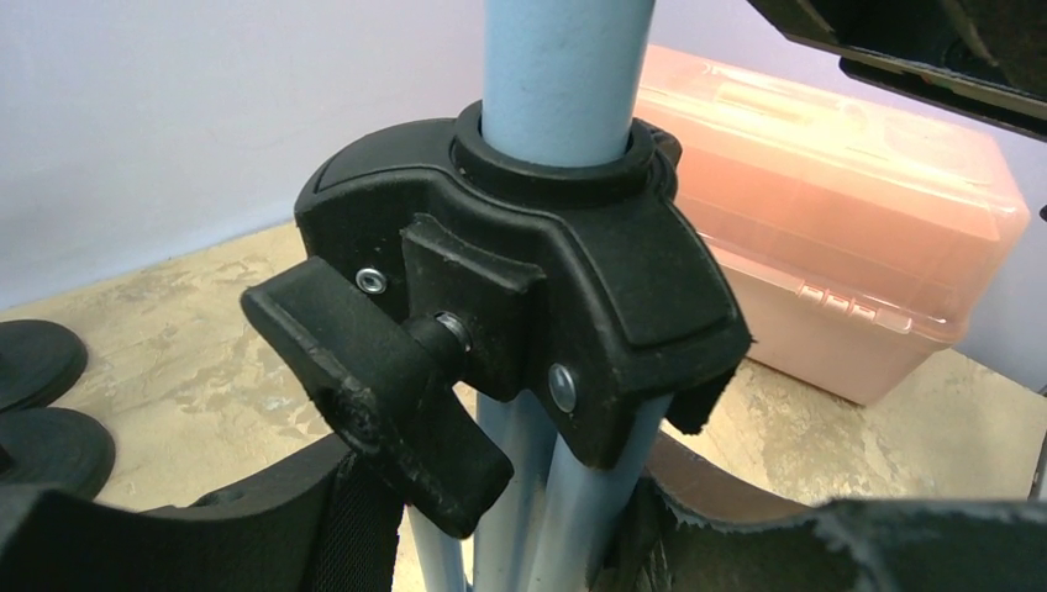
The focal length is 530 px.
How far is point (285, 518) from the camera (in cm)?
6.8
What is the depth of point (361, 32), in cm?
59.1
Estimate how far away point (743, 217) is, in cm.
43.7
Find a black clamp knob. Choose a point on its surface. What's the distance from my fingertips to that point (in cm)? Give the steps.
Where the fingertips would meet: at (503, 391), depth ~ 14.8 cm
Black clamp knob: at (375, 369), depth ~ 7.1 cm
Ahead = object depth - fingertip depth = 7.1 - 14.8 = -7.7 cm
Right of the fingertips ~ -1.3 cm
Down from the fingertips ~ -1.6 cm
Distance = sqrt(ahead**2 + right**2 + down**2) = sqrt((-7.7)**2 + (-1.3)**2 + (-1.6)**2) = 8.0 cm
